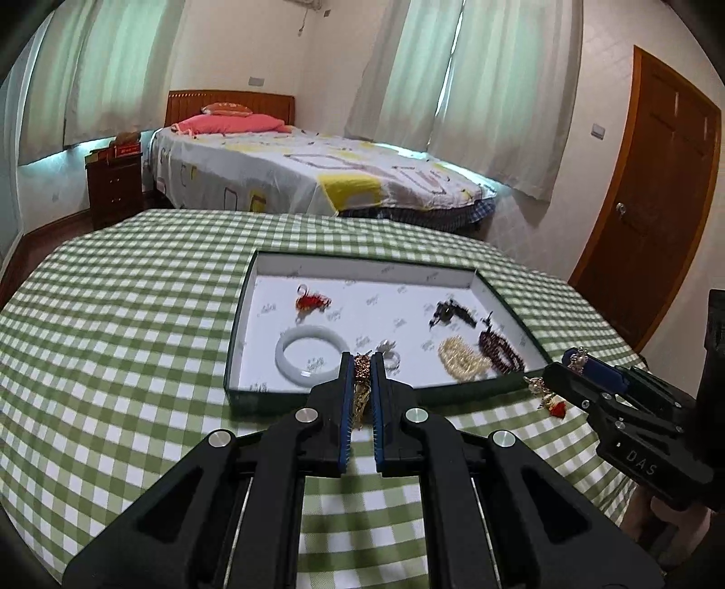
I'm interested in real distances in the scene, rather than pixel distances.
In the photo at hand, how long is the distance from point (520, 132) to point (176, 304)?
1.858m

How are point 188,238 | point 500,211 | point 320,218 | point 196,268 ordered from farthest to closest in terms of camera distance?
point 500,211
point 320,218
point 188,238
point 196,268

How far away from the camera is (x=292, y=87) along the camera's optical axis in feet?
7.579

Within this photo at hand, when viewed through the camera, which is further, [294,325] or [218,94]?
[218,94]

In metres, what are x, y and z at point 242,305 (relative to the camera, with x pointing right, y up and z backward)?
(-0.117, -0.013, -0.253)

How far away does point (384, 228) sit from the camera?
627 mm

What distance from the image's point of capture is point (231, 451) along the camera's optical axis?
0.062 meters

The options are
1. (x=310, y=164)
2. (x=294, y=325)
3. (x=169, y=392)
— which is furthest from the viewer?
(x=310, y=164)

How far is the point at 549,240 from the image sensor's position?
1484 mm

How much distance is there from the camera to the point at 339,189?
63.6cm

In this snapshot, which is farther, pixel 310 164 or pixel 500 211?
pixel 500 211

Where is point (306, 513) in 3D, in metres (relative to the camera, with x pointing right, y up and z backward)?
(-0.037, -0.143, -0.136)

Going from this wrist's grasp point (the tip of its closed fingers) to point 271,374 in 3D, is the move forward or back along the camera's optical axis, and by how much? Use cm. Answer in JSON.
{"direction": "forward", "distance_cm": 9.5}

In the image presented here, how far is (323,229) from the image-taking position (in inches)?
19.47

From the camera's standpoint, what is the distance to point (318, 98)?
223.6 centimetres

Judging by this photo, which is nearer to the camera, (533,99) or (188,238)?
(188,238)

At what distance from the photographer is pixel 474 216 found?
148.1 cm

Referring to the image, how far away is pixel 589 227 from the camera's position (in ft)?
4.200

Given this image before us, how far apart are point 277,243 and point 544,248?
1.720m

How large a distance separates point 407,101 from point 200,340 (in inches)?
81.31

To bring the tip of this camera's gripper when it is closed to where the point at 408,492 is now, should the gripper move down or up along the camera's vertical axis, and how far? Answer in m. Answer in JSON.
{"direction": "down", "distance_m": 0.109}

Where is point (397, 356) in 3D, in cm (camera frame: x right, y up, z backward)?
(3.4, -6.5, -27.6)

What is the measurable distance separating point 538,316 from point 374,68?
7.309 feet

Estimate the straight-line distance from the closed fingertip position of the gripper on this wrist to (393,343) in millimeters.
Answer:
145

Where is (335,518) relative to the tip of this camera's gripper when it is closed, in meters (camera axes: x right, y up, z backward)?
(-0.018, -0.113, -0.006)

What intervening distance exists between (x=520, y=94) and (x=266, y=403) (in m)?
1.931
